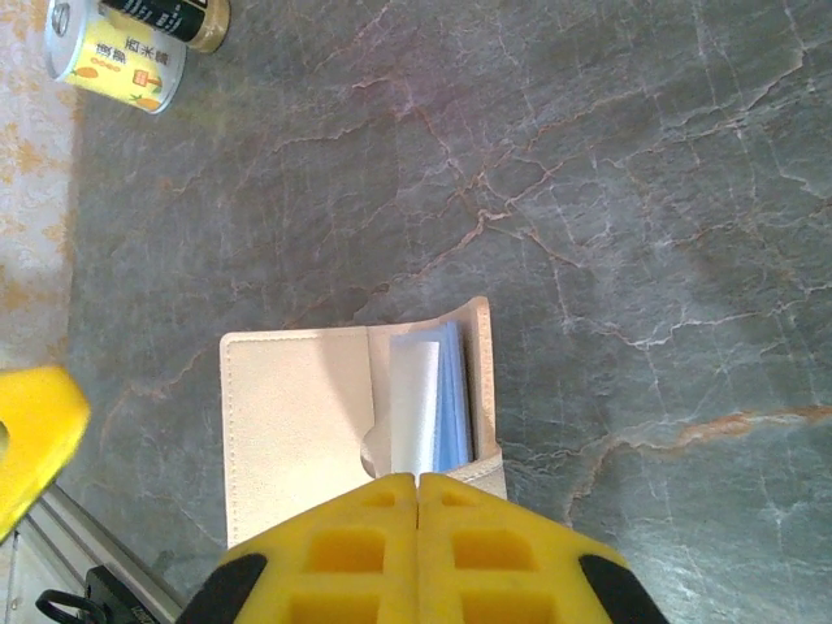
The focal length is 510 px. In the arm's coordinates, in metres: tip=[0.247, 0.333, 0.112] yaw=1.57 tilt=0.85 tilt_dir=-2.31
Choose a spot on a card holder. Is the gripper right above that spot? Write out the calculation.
Card holder: at (304, 390)
Going straight down, the gripper lands at: (608, 431)
Error right in the picture ≈ -0.106 m
Error up in the picture ≈ 0.010 m
Picture right, in the arm's axes = (cos(yaw), sin(yaw)) = (cos(1.57), sin(1.57)) = (0.001, 1.000)
Picture up, in the arm's axes = (-sin(yaw), cos(yaw)) = (-1.000, 0.001)
Move = error right × picture right + error up × picture up = -0.106 × (0.001, 1.000) + 0.010 × (-1.000, 0.001) = (-0.010, -0.106) m
Goal = tip + move = (0.247, 0.333) + (-0.010, -0.106) = (0.237, 0.227) m
Distance to move = √((-0.010)² + (-0.106)²) = 0.106 m
Lined up (within 0.02 m)? 0.106 ≥ 0.02, so no
